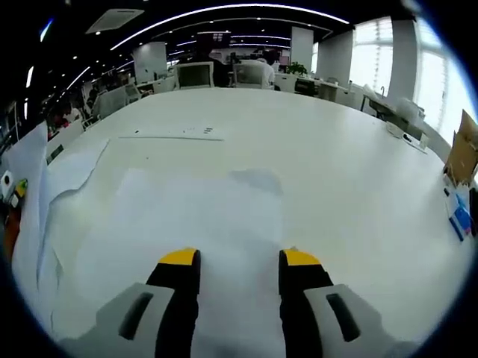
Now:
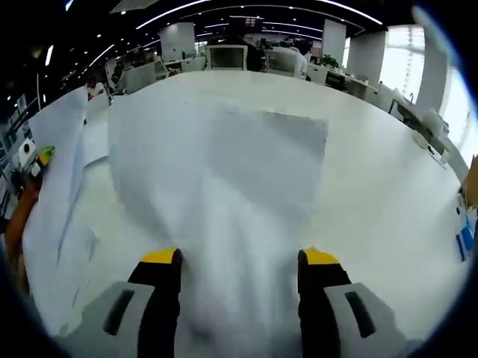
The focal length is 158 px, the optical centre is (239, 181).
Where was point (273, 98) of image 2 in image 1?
[226, 112]
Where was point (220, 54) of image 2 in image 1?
[188, 73]
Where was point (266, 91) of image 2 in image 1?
[220, 106]
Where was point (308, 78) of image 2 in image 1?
[276, 88]
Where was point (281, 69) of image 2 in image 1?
[249, 82]
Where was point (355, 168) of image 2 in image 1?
[309, 176]
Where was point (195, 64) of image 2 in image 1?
[166, 84]
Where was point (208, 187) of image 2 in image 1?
[140, 217]
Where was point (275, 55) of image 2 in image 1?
[244, 68]
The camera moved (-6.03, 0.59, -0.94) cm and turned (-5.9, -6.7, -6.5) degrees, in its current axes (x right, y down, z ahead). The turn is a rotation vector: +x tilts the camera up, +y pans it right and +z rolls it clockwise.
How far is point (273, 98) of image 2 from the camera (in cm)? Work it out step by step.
Same point in image 1: (226, 112)
Lens distortion: too large to triangulate
Depth ≈ 37.4 cm
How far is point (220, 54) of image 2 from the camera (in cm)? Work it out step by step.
Same point in image 1: (188, 73)
Lens distortion: too large to triangulate
Depth ≈ 130.0 cm
